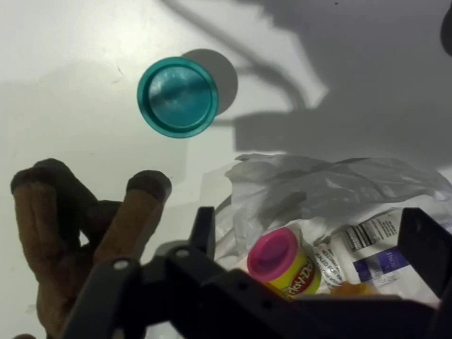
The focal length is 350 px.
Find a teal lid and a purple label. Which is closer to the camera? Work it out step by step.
Teal lid: pixel (178, 97), depth ~ 22.1 cm
Purple label: pixel (383, 262), depth ~ 28.4 cm
Comparison: 22.1 < 28.4
Closer to the camera: teal lid
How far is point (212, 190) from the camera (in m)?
0.304
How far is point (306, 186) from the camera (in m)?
0.245
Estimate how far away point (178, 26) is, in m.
0.250
